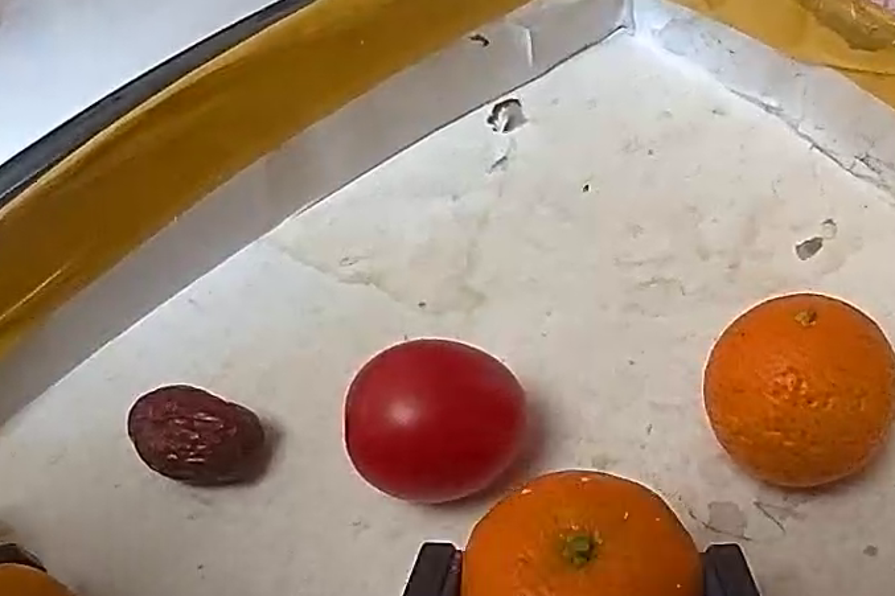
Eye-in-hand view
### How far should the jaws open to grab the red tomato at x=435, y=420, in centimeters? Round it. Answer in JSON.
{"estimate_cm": 3}

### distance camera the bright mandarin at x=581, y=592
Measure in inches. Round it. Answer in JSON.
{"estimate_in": 4}

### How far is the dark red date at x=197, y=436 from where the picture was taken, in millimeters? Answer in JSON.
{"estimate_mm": 149}

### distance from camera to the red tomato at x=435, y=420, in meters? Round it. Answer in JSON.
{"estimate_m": 0.14}

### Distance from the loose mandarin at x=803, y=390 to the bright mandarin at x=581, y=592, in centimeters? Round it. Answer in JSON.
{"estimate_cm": 5}

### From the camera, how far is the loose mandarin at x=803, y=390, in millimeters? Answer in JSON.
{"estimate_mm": 131}

